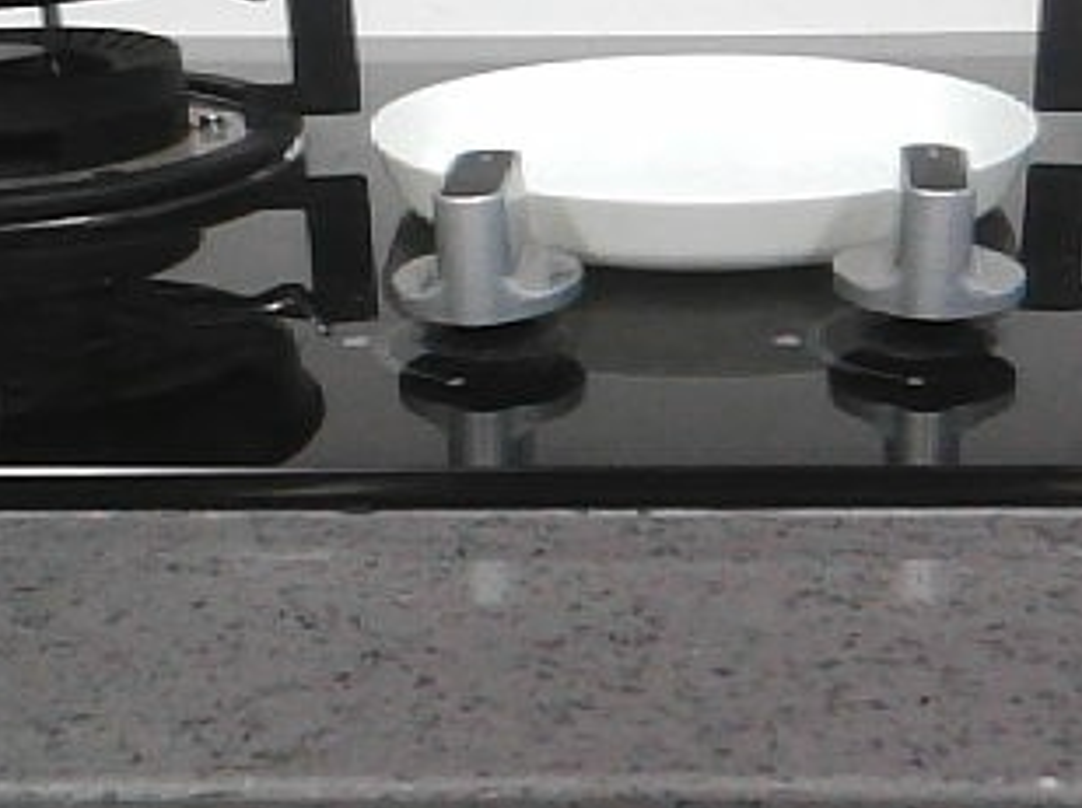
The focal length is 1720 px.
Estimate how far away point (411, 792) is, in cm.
23.5
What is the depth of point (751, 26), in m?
0.78
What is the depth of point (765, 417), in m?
0.86
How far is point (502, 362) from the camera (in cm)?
36.1
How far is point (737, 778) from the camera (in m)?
0.23
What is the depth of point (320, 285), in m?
0.56
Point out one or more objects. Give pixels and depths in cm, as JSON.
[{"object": "white round plate", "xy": [600, 134], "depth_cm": 55.8}, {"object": "black glass gas cooktop", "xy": [488, 376], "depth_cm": 36.0}]
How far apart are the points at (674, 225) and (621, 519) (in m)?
0.11
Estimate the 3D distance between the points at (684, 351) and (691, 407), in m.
0.45
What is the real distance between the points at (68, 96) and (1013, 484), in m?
0.31
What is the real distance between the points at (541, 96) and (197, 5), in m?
0.31
